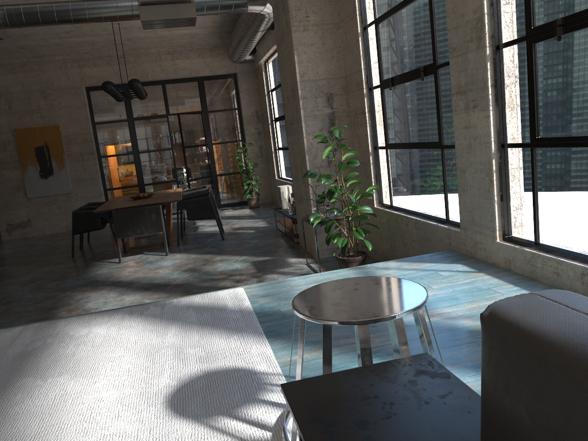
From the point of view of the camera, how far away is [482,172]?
350cm

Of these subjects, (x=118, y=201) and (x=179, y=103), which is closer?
(x=118, y=201)

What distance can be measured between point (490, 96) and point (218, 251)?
4.79 metres

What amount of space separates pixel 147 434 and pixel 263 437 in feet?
1.46

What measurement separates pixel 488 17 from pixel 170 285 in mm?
4153

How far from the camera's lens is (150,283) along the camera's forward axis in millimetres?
5923

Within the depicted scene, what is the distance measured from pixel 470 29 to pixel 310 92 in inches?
106

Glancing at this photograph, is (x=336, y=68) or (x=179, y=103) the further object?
(x=179, y=103)

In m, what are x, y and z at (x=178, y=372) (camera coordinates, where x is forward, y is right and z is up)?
(2.38, -0.54, -0.71)

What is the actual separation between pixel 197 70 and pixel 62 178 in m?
3.86

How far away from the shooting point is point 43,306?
5510 mm

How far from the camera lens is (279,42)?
641 centimetres

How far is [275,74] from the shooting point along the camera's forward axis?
33.3 feet

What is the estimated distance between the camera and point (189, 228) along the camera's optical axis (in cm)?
981

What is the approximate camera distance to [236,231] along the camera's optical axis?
8.79 meters

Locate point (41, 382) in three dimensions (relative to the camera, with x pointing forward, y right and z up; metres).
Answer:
(2.44, -1.21, -0.77)

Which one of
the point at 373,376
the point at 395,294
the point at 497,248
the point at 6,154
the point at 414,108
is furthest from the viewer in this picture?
the point at 6,154

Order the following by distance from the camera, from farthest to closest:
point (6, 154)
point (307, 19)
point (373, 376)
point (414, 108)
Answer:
point (6, 154) > point (307, 19) > point (414, 108) > point (373, 376)

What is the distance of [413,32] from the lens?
431cm

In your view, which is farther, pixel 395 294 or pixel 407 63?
pixel 407 63

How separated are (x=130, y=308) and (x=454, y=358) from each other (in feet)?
7.25

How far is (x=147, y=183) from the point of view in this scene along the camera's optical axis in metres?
11.9

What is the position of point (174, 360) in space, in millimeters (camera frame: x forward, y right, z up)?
(2526, -594, -694)
